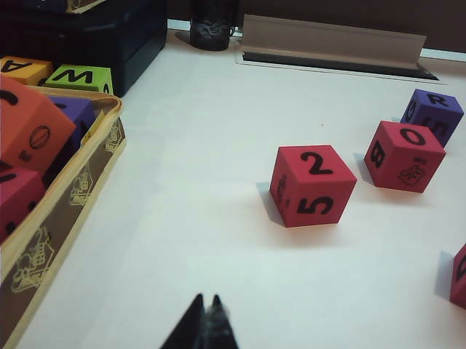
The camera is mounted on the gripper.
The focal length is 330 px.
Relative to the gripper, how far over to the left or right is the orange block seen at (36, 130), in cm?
Left 13.1 cm.
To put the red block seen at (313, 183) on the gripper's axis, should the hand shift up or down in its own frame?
Down.
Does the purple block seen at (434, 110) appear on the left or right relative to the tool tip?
Right.
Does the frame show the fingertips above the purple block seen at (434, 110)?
No.
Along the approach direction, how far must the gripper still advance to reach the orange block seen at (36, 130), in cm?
About 14.9 cm.
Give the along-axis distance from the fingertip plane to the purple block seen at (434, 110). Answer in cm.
About 32.5 cm.
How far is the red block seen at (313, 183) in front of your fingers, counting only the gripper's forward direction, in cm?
About 15.5 cm.
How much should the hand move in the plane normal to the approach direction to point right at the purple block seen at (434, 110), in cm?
Right 24.1 cm, down 4.6 cm.
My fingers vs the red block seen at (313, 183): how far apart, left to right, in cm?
Right 6.5 cm.
